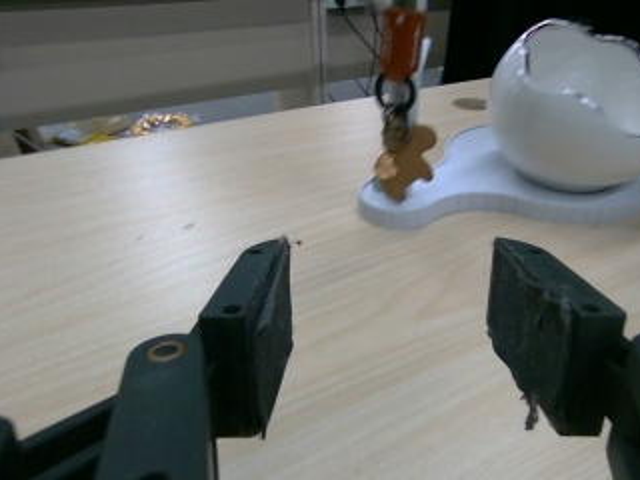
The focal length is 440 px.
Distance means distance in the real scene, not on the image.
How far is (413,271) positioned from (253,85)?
1548 millimetres

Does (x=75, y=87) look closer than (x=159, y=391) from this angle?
No

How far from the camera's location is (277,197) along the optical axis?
346 mm

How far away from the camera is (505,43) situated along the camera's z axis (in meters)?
1.328

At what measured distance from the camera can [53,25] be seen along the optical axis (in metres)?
1.301

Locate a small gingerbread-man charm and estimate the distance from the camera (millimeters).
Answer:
[407, 163], 286 millimeters

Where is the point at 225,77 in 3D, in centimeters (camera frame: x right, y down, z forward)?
(-33.8, -58.8, 159.6)

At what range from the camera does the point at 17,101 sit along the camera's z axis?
1368mm

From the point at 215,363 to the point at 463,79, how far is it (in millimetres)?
1569

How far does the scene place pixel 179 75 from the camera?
5.002 feet

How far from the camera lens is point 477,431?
0.176 meters

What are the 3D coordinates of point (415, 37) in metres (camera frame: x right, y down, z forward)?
(0.052, -0.111, 0.234)

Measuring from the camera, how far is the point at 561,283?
0.249ft

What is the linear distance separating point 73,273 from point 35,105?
1.399 metres

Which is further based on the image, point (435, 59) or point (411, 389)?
point (435, 59)

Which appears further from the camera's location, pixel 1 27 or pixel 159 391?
pixel 1 27

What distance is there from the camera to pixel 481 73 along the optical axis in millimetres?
1410

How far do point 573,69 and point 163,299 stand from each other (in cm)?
35.1
